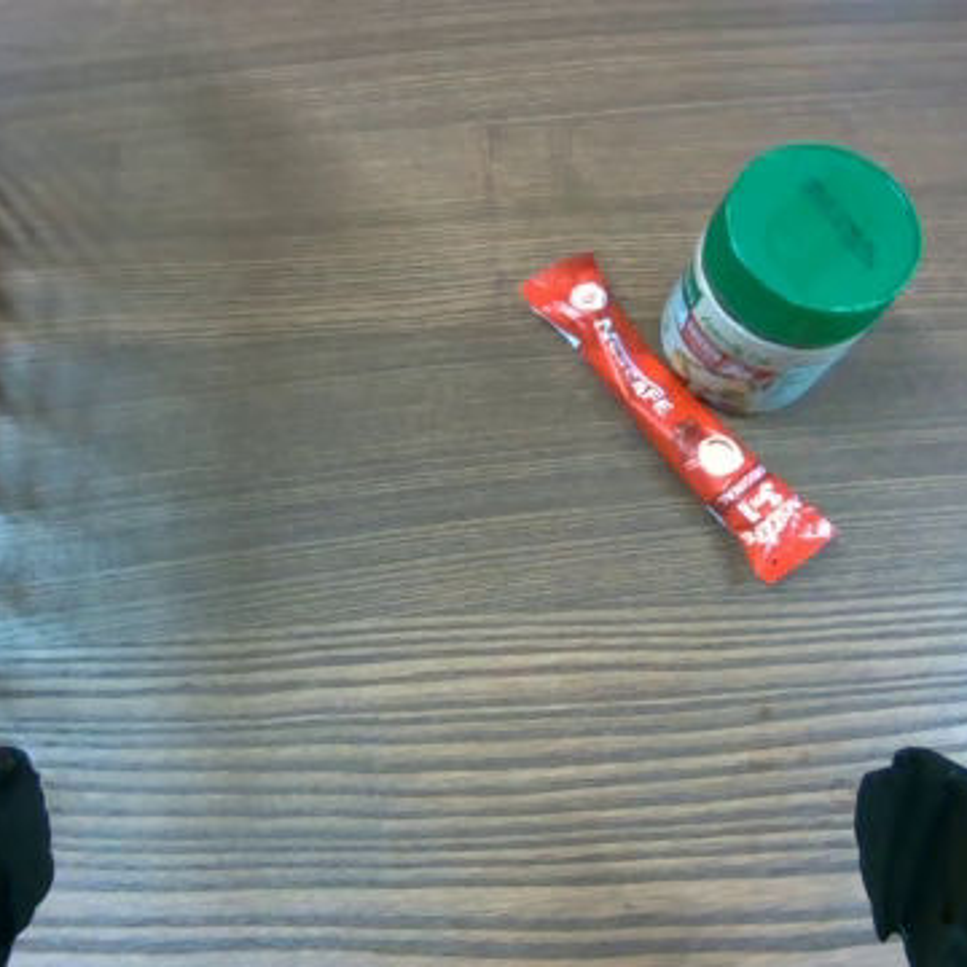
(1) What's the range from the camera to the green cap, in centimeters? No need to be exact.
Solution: Around 28cm.
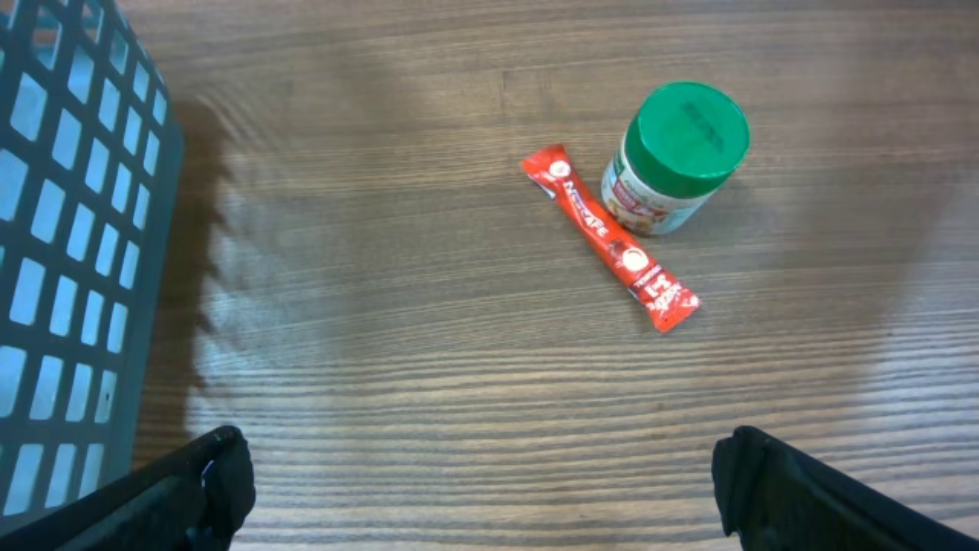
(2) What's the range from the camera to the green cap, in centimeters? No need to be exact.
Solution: Around 28cm.
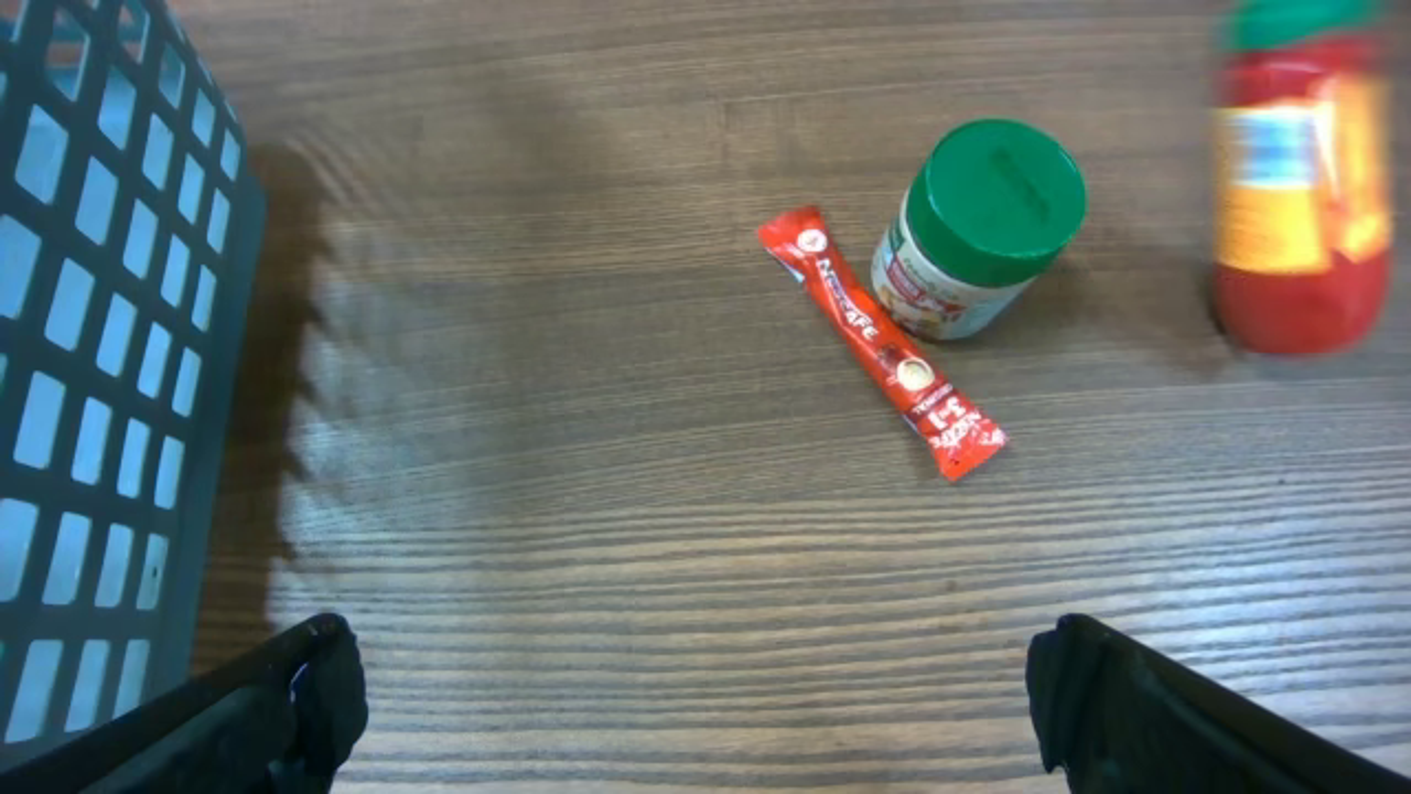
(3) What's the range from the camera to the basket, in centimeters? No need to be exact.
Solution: Around 24cm.
